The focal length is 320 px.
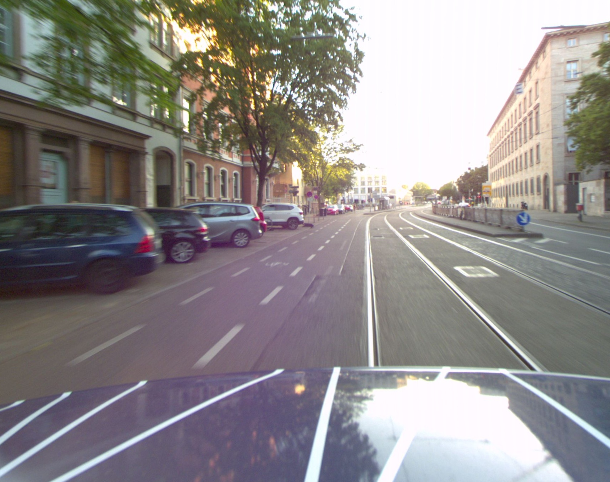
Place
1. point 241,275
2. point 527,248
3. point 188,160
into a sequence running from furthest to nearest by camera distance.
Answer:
point 188,160, point 527,248, point 241,275

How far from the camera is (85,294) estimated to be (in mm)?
6802

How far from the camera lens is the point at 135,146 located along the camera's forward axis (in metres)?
15.1

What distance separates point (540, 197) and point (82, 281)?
47520 mm

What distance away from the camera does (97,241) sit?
19.9ft

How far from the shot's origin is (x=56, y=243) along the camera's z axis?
19.2 ft

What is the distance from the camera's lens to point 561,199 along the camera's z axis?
32242 mm

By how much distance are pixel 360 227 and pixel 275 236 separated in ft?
23.6

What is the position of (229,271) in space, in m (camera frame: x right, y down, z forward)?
(-1.96, 0.78, 9.05)

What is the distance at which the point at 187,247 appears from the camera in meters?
9.03

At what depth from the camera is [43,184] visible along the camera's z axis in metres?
11.9

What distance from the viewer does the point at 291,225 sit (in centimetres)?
1983

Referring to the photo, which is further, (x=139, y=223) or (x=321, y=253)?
(x=321, y=253)

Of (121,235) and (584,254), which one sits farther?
(584,254)

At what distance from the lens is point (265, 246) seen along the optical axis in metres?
13.6

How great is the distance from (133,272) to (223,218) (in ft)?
21.7

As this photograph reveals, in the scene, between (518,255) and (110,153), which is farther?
(110,153)

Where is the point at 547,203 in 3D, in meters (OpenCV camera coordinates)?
(29.89, -4.58, 36.59)

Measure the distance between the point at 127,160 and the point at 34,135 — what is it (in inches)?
174

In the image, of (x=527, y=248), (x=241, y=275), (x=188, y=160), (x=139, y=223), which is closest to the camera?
(x=139, y=223)

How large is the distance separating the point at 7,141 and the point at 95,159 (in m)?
3.15

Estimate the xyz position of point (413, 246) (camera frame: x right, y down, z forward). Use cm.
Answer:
(408, 20, 1169)

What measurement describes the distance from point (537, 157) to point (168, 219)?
47.1 meters
